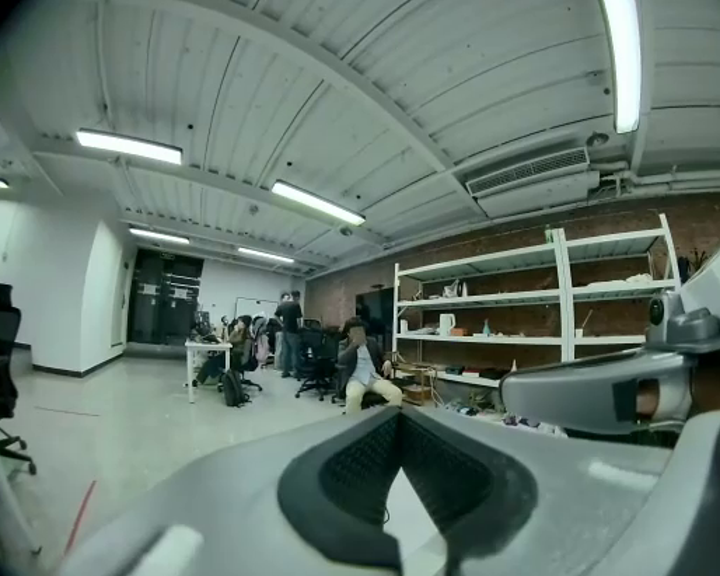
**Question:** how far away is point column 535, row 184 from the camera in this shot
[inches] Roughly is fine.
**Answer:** Around 61 inches

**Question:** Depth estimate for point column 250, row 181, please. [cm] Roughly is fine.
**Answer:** Around 256 centimetres

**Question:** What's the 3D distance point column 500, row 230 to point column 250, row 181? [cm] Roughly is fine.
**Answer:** Around 331 centimetres

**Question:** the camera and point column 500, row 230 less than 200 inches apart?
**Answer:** Yes

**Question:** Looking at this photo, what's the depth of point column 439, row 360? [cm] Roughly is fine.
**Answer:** Around 267 centimetres

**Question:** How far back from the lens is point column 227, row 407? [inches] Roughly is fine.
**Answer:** Around 87 inches

